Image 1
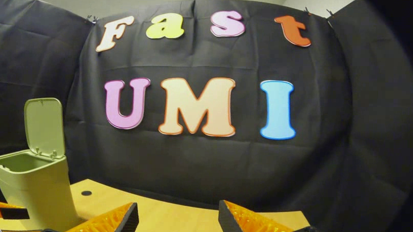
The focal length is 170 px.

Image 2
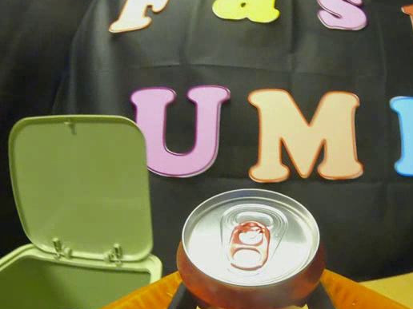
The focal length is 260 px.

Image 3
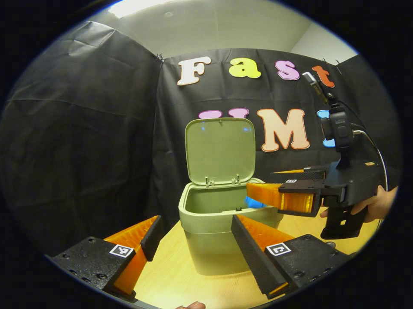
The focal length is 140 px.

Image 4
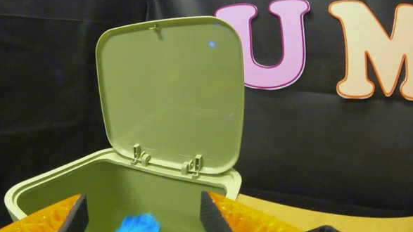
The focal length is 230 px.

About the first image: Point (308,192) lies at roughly 26.0 inches from the camera.
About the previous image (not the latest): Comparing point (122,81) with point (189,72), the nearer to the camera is point (122,81).
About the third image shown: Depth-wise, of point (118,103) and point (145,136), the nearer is point (118,103).
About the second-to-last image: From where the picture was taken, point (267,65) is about 27.9 inches away.
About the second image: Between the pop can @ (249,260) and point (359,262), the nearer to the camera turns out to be the pop can @ (249,260).
